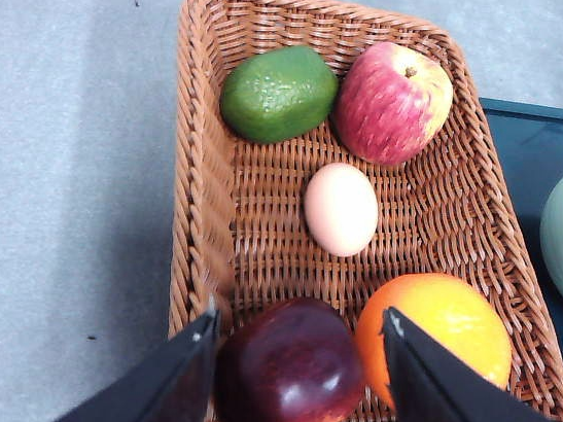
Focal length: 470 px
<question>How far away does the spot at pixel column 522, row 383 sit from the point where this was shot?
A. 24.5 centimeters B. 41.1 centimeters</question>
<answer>A.</answer>
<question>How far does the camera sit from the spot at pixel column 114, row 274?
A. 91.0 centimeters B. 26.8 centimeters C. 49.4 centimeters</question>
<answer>B.</answer>
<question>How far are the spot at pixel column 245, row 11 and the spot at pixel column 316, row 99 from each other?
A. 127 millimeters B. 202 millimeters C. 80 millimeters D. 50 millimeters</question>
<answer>C.</answer>
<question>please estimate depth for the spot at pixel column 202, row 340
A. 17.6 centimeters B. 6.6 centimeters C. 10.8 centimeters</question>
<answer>C.</answer>
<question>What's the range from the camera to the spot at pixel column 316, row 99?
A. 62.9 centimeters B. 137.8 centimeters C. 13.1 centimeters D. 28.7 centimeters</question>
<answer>D.</answer>
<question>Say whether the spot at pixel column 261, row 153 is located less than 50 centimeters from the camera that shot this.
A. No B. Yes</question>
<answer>B.</answer>
